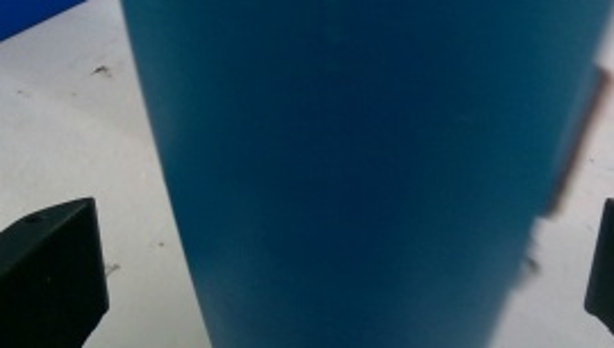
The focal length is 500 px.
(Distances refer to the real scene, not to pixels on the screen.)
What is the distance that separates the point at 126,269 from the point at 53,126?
10.5 centimetres

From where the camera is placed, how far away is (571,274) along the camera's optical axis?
0.530 ft

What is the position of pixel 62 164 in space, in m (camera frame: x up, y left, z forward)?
(0.004, 0.108, 0.215)

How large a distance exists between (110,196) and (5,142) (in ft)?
0.240

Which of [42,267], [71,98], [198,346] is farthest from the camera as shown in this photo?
[71,98]

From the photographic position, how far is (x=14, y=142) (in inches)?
9.01

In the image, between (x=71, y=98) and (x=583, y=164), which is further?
(x=71, y=98)

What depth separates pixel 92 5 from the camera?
1.113 feet

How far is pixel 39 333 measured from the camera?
0.072 meters

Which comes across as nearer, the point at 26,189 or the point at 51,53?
the point at 26,189

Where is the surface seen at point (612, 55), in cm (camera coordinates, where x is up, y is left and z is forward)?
(6.1, -15.9, 25.9)

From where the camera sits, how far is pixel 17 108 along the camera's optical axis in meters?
0.250

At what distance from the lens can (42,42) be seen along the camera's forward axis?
0.993 ft

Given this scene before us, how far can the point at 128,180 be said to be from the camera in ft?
0.673

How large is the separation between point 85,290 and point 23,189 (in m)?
0.144

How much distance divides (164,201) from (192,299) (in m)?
0.050

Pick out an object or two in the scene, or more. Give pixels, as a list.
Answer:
- bottle (364,176)

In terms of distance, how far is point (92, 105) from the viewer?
24.8cm
